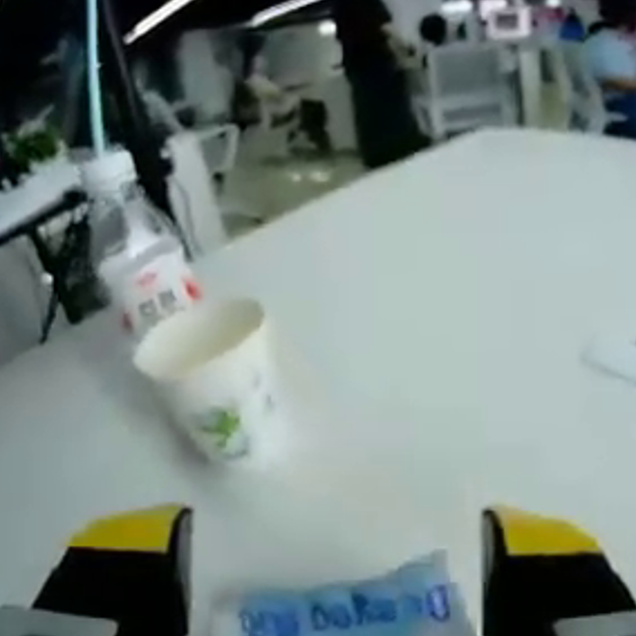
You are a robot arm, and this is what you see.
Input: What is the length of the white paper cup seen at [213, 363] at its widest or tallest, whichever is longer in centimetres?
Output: 9.4 cm
